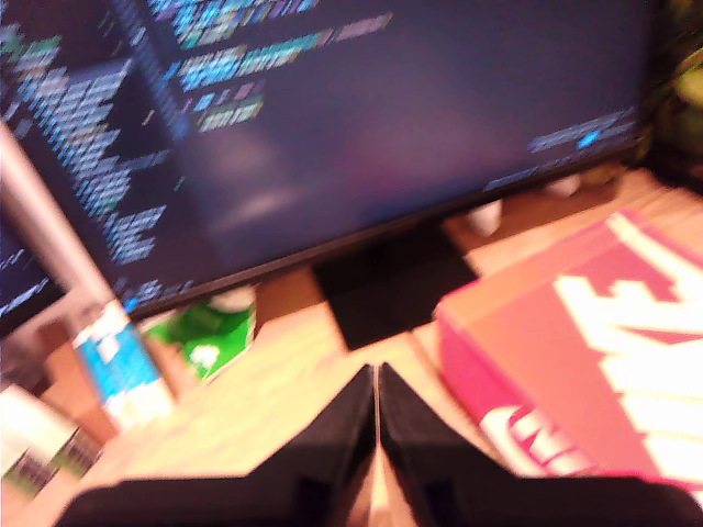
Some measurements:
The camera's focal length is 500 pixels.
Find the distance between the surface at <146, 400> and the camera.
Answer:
About 48.6 centimeters.
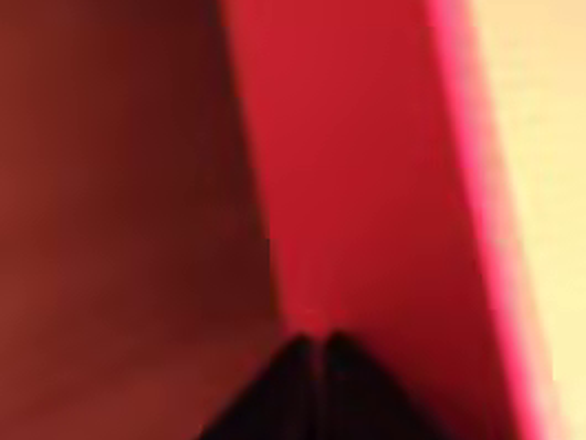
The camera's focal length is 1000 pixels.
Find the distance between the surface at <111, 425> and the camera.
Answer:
About 22.8 centimeters.
